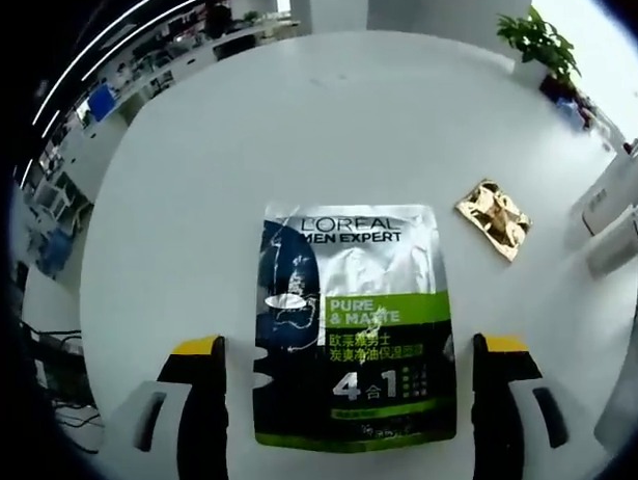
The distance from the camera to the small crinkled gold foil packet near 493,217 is 0.134 m.
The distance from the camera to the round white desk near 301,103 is 0.235 m.
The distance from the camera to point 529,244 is 0.120 m.
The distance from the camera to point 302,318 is 0.118 m.
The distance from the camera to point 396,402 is 0.088 m.
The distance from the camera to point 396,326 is 0.109 m.
